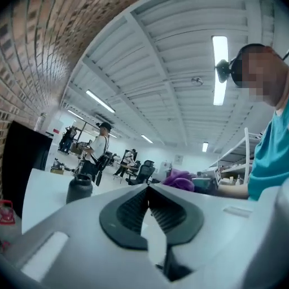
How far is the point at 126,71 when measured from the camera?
161.3 cm

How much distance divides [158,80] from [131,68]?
681mm

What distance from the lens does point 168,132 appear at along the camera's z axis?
4147mm

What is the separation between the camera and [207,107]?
1.898 m

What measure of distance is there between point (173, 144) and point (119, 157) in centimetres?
310.1

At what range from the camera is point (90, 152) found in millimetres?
1213

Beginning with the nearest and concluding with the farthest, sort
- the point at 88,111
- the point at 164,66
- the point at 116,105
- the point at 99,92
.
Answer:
the point at 164,66
the point at 99,92
the point at 116,105
the point at 88,111

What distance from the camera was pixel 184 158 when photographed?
4.285m

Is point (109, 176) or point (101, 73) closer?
point (101, 73)

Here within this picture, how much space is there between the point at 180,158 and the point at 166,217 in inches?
186.00

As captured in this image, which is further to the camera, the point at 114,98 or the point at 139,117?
the point at 139,117

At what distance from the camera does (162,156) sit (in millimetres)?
4583

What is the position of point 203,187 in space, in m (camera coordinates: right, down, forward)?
(0.197, 0.146, 0.236)

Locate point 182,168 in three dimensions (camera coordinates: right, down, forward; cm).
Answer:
(198.0, 128.7, 415.3)

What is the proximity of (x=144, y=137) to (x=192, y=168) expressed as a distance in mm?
3065

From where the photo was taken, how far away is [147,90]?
6.791 ft

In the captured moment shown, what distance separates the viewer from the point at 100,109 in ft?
12.054

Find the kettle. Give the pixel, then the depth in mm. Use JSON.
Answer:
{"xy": [79, 188], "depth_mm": 337}
